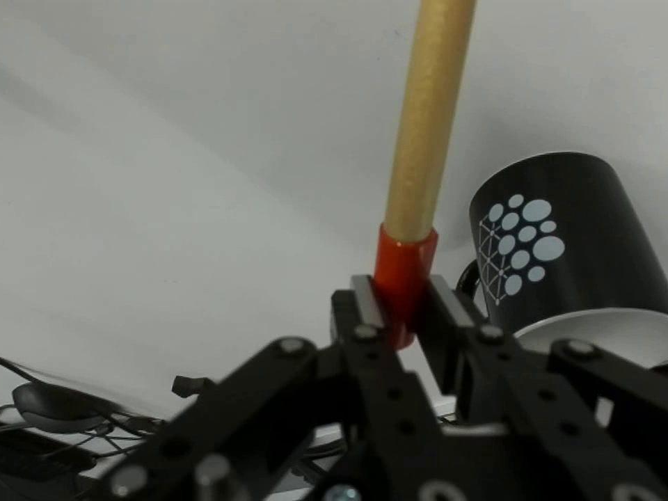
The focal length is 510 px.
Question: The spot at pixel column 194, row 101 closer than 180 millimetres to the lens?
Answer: No

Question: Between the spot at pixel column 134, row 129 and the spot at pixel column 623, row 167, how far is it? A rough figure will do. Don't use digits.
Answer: Two hundred sixty-four millimetres

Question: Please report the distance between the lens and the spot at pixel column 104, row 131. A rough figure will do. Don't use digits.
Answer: Two hundred seventy-one millimetres

